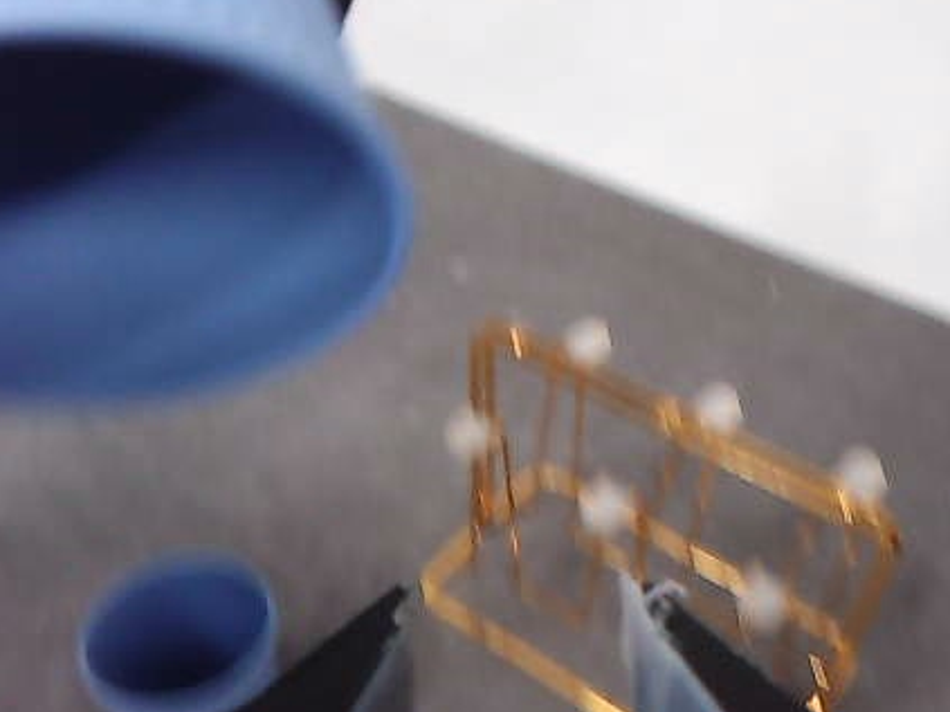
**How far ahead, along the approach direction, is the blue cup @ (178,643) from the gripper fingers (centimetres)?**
31.5 centimetres ahead.

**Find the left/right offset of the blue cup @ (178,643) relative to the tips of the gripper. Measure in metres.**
Probably 0.178 metres left.

